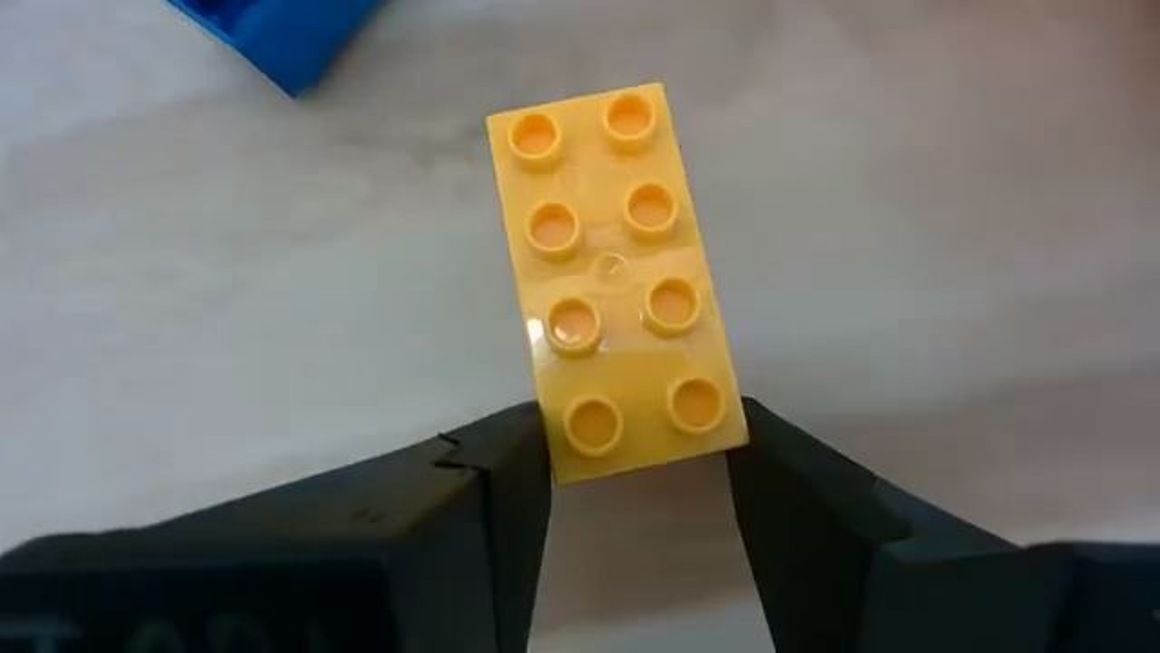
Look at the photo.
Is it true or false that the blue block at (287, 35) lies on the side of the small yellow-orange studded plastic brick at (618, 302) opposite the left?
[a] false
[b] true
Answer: a
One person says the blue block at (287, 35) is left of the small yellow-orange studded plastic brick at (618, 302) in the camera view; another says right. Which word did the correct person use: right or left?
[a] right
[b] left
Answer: b
